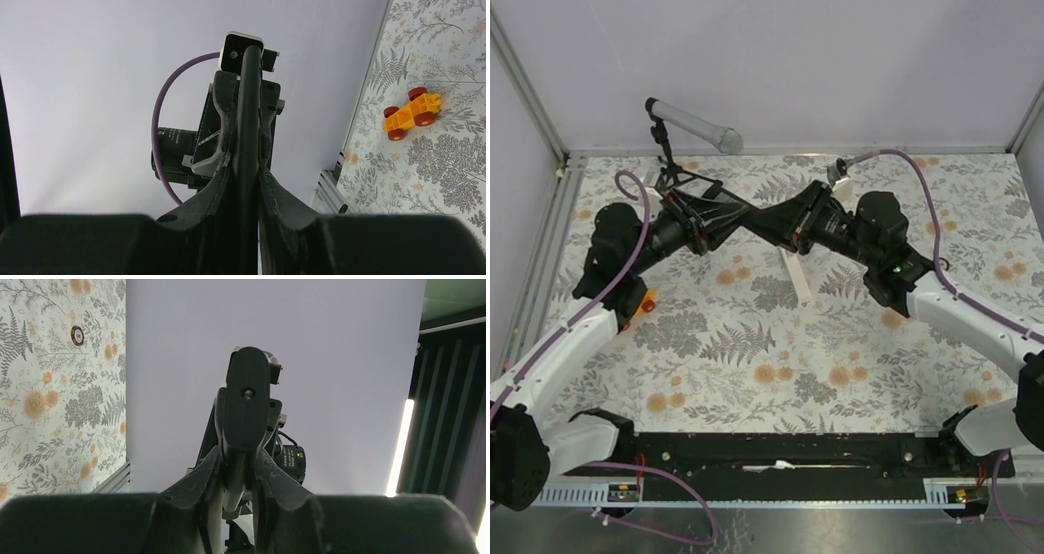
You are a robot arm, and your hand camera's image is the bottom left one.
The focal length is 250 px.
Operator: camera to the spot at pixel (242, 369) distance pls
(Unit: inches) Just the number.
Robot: 3.5
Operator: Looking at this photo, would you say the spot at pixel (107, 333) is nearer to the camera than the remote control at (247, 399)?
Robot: nope
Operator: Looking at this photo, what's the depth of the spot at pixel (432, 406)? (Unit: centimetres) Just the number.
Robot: 207.3
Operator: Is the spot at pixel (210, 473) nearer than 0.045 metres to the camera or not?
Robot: nope
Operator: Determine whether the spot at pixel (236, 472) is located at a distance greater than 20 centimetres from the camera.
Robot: nope
